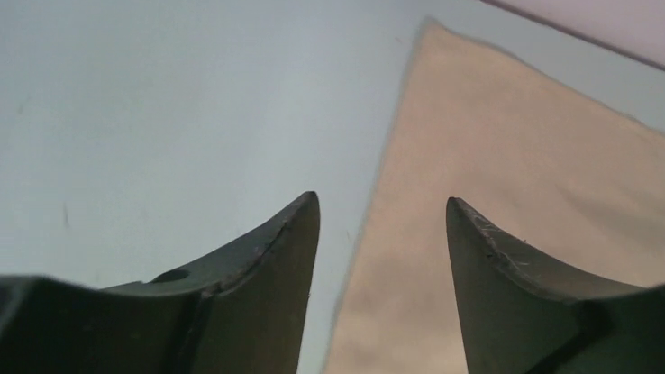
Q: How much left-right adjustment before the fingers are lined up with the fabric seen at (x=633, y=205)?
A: 0.221 metres to the right
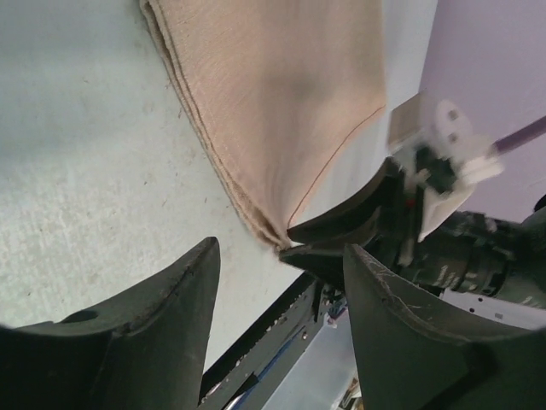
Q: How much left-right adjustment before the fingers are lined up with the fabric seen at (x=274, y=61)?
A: 0.006 metres to the left
